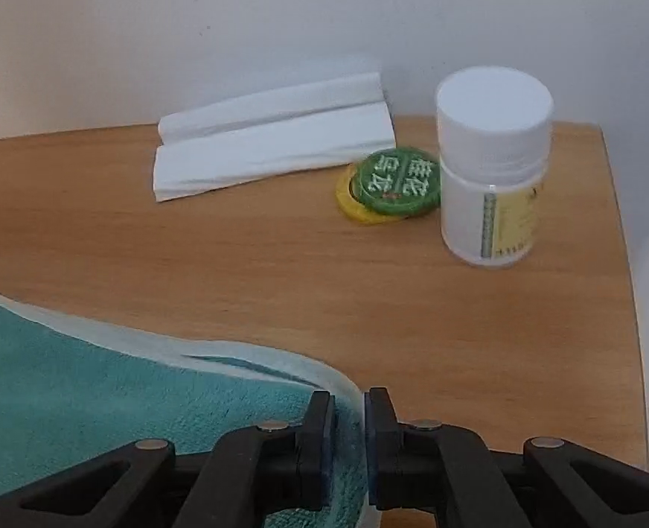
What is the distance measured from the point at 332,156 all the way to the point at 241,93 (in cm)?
7.7

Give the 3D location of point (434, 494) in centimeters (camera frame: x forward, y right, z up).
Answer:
(8.8, 1.9, -4.0)

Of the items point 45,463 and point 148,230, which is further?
point 148,230

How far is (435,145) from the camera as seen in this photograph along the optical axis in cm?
24.3

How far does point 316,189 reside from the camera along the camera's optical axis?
0.237m

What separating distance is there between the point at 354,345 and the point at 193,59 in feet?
0.608

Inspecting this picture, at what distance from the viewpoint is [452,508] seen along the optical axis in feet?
0.229

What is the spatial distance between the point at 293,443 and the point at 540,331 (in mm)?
104

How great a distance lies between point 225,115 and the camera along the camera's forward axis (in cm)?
26.2

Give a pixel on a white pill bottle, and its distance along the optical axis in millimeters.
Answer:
[493, 162], 161 millimeters

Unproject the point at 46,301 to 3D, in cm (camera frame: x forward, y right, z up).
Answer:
(22.5, -12.5, -1.7)

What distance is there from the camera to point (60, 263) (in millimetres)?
241

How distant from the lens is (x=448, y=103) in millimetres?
165

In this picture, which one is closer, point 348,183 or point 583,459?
point 583,459

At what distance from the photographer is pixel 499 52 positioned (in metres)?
0.231

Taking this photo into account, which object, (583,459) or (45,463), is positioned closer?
(583,459)

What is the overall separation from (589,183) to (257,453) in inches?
7.22

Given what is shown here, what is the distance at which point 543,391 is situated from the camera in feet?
0.501
